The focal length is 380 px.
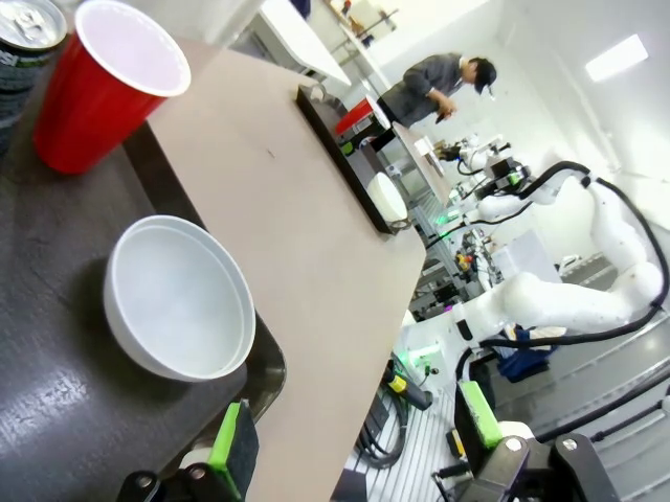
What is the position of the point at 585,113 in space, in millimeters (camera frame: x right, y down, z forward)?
(2853, -1630, 3432)

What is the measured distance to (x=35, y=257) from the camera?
0.186 meters

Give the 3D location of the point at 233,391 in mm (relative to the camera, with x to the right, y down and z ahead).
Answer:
(-80, 107, 282)

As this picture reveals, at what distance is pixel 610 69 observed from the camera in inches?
109.20

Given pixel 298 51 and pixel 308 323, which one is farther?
pixel 298 51

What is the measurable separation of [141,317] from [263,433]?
13.4 centimetres

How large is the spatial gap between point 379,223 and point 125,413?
0.654m

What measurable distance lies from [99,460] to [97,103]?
209 millimetres

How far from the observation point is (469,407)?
10.9 centimetres

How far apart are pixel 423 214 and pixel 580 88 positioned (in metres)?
2.646

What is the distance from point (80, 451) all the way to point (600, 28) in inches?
171.48

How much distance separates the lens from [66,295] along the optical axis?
7.74 inches

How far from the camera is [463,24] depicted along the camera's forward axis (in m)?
3.428

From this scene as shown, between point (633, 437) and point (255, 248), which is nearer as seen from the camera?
point (255, 248)

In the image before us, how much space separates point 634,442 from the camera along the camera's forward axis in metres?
2.593

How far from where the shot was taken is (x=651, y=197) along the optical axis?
123.17 inches

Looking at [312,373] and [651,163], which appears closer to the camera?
[312,373]

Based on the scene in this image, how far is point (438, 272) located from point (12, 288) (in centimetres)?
275.6

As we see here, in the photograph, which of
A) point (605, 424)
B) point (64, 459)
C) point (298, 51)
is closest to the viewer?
point (64, 459)

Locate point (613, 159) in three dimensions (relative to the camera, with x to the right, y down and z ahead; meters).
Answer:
(3.294, -1.149, 3.516)

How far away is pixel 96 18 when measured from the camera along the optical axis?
0.181 metres

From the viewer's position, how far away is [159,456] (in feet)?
0.654

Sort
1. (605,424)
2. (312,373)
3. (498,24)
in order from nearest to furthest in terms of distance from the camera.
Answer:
(312,373) < (605,424) < (498,24)
